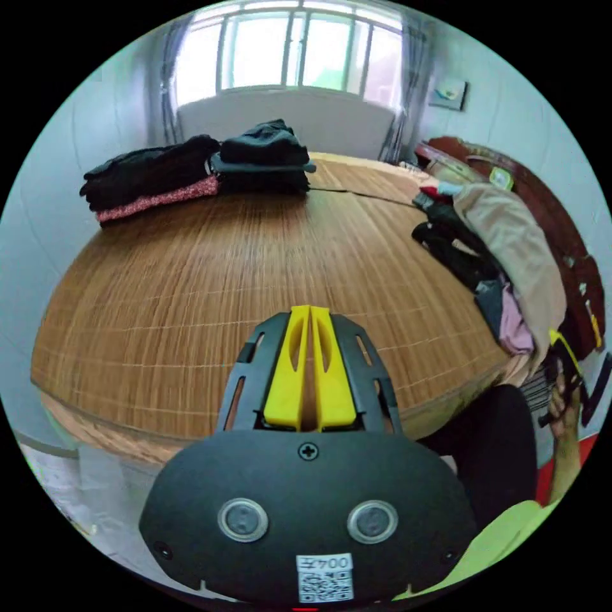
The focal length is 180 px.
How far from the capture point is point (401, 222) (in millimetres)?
591

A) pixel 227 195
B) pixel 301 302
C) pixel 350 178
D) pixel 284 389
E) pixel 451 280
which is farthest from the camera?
pixel 350 178

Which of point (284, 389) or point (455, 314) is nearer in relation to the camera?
point (284, 389)

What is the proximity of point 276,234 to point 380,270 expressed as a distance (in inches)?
11.03

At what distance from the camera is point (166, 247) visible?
1.281 feet

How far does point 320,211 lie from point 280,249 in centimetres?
25.3

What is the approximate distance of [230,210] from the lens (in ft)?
1.659

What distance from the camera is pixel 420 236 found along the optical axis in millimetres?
529

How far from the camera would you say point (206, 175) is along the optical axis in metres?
0.470

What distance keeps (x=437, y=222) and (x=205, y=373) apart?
3.013ft

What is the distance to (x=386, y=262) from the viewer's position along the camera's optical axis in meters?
0.430

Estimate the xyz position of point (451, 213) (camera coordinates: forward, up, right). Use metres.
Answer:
(0.557, 0.423, 0.625)

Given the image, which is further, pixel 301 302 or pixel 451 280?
pixel 451 280

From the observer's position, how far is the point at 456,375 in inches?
10.59

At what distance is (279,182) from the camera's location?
0.559 m

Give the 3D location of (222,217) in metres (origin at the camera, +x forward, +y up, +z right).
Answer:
(0.482, 0.297, -0.266)

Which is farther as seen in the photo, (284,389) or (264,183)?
(264,183)

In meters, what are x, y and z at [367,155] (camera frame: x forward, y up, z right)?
(1.842, 2.149, 0.834)

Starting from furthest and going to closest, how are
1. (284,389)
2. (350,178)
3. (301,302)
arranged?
(350,178), (301,302), (284,389)

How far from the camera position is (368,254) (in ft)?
1.450

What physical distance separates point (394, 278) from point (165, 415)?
1.737 ft

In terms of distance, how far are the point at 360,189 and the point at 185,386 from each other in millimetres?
981

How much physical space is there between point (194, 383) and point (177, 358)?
2.19 inches
